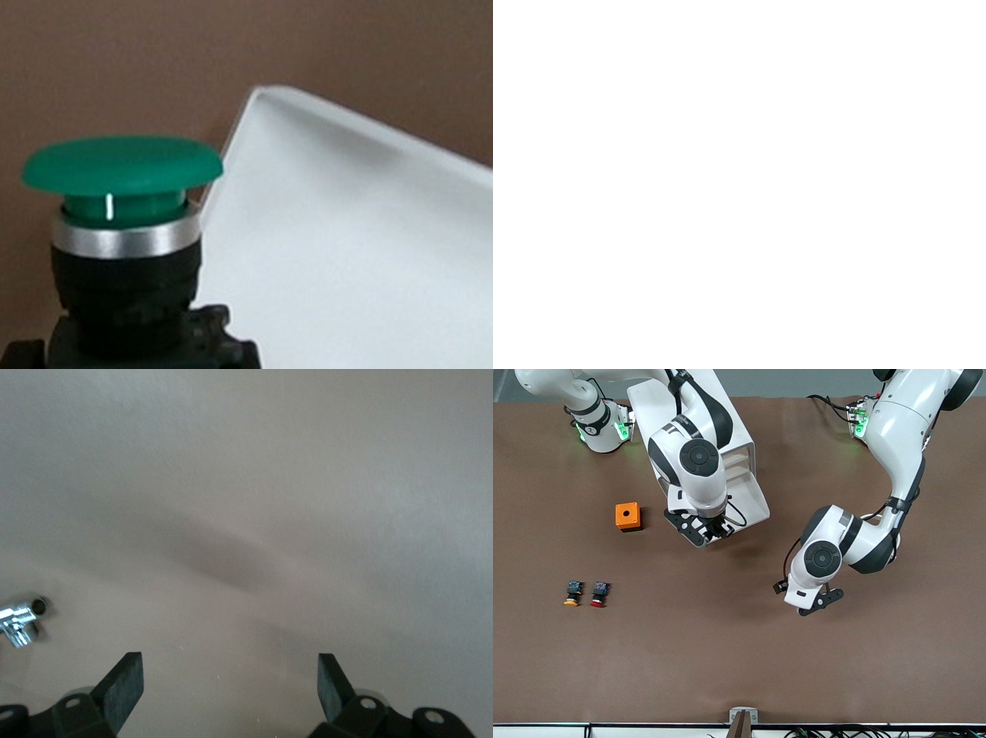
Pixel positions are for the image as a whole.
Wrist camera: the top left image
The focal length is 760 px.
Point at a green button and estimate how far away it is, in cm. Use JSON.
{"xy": [122, 169], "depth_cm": 13.7}
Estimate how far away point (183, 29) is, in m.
0.34
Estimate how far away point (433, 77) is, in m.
0.35
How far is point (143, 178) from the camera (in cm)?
13.6
